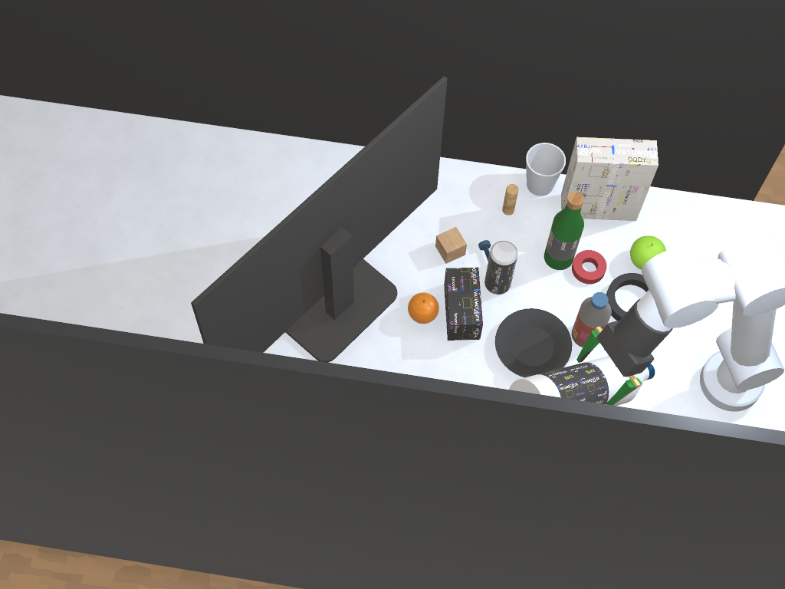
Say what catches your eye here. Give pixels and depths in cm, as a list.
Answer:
- box [611,176]: 231.7 cm
- bottle [565,234]: 228.6 cm

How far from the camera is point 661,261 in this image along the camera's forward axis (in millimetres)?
1873

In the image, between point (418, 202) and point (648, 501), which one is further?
point (418, 202)

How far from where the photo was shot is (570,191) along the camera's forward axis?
7.779ft

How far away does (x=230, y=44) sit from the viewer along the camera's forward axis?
275.3 cm

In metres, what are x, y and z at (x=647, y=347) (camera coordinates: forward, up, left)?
(1.946, -0.087, -0.414)

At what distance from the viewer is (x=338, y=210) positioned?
6.798 ft

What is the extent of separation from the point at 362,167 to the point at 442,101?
0.677 feet

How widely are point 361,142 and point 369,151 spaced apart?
103.2cm

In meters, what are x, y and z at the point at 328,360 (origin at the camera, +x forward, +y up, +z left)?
(2.309, -0.128, 0.123)

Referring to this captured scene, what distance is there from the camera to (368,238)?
2274 mm

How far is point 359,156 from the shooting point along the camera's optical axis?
78.52 inches

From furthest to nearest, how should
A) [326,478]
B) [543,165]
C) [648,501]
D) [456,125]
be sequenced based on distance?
1. [456,125]
2. [543,165]
3. [326,478]
4. [648,501]

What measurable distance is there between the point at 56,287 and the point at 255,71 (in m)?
0.765

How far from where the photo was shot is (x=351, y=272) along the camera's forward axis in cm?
224.4

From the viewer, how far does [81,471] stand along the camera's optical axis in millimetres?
2306

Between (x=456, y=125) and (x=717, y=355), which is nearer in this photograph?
(x=717, y=355)

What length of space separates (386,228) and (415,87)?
1.938ft
